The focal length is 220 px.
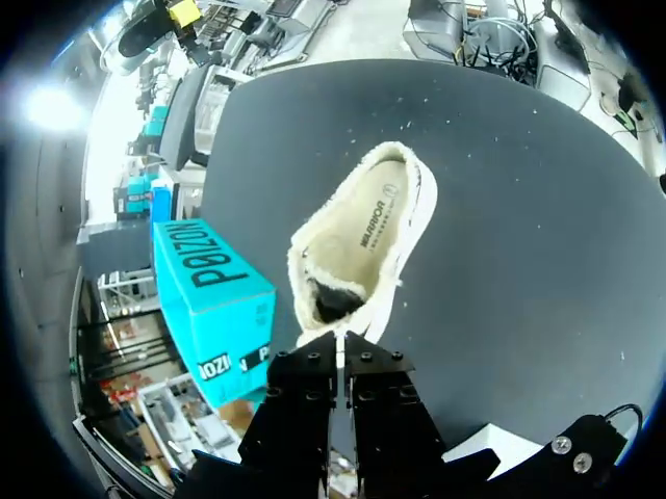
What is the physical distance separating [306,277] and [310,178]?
0.162 m

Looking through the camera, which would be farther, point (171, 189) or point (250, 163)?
point (171, 189)

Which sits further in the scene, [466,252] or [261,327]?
[261,327]

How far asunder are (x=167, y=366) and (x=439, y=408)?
3304 mm

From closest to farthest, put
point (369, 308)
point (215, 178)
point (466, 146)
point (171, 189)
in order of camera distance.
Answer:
point (369, 308) < point (466, 146) < point (215, 178) < point (171, 189)

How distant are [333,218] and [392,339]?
15.9cm

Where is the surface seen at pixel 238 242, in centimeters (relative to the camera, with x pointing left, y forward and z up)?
(21.0, 42.3, 2.8)

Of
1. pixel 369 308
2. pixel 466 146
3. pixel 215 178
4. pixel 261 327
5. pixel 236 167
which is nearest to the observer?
pixel 369 308

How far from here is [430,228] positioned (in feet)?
0.682

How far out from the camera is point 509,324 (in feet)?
0.539

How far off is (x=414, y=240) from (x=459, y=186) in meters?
0.072

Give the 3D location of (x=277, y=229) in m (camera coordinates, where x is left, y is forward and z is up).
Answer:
(0.101, 0.342, 0.043)

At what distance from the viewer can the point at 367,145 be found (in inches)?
9.25

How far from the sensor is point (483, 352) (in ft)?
0.595

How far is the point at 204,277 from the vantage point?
1.030 feet

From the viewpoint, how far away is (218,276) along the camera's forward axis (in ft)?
1.086

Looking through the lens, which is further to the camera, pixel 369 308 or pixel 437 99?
pixel 437 99

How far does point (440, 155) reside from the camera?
189 millimetres

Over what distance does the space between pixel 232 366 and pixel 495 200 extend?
18.12 inches

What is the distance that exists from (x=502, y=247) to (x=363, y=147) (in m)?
0.188

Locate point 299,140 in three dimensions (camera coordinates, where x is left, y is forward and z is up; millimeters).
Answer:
(62, 296, 174)

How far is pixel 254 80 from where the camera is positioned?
0.367 m

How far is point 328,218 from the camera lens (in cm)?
18.3
